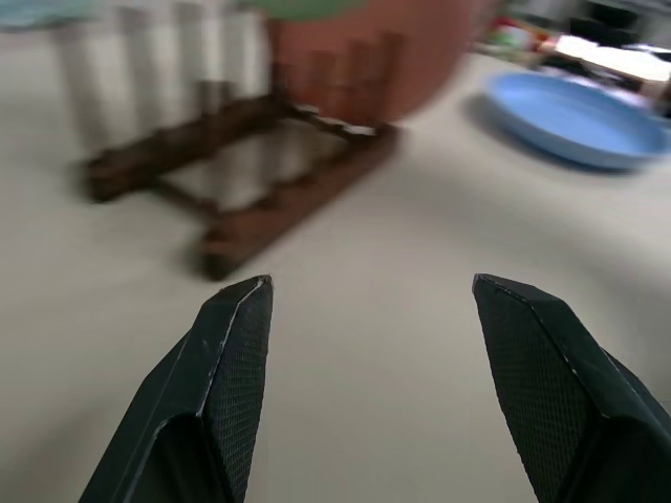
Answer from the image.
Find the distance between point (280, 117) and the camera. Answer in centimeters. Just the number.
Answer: 35.4
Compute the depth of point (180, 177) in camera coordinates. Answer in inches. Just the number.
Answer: 10.8
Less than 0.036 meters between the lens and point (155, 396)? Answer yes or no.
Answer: No.
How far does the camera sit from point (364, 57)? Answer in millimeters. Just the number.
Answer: 284
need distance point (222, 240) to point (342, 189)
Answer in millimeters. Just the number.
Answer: 107
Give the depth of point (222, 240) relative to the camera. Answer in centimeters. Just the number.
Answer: 21.7
